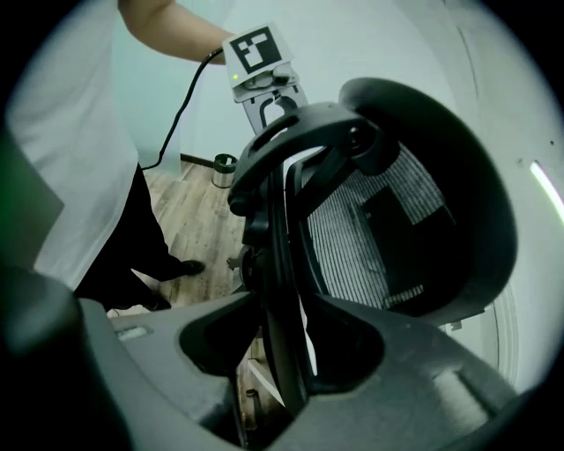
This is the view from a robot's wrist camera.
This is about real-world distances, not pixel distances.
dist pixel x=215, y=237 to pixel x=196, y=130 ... 50 inches
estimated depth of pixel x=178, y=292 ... 33 inches
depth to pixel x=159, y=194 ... 44 inches
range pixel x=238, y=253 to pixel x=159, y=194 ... 43 inches
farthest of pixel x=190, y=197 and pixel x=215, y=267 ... Pixel x=190, y=197
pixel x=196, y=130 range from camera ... 47 inches
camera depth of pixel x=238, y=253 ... 49 inches
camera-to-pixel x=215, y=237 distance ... 48 inches
